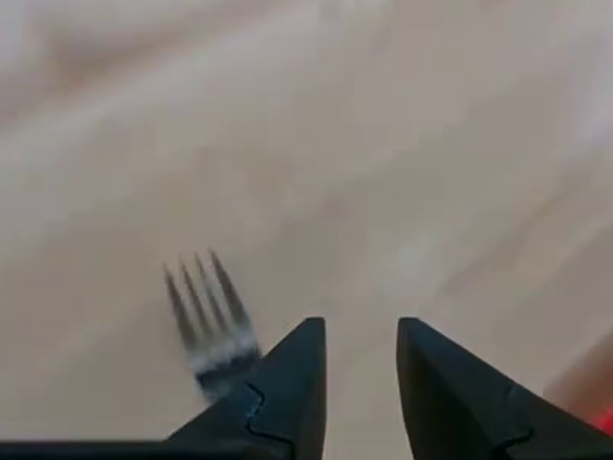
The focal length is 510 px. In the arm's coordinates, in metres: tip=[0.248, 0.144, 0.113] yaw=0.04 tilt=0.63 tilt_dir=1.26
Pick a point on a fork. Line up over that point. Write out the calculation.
Fork: pixel (219, 337)
Where the gripper would land: (274, 363)
Gap right in the image ~ -0.027 m
Gap up in the image ~ 0.012 m
Image right, in the arm's axes = (cos(yaw), sin(yaw)) = (cos(0.04), sin(0.04)) = (0.999, 0.040)
Image up, in the arm's axes = (-sin(yaw), cos(yaw)) = (-0.040, 0.999)
Move = gap right * image right + gap up * image up = -0.027 * (0.999, 0.040) + 0.012 * (-0.040, 0.999) = (-0.027, 0.011) m
Goal = tip + move = (0.248, 0.144) + (-0.027, 0.011) = (0.221, 0.155) m
Length of the move = sqrt((-0.027)**2 + 0.011**2) = 0.029 m
Lined up already (within 0.02 m)? 0.029 >= 0.02, so no
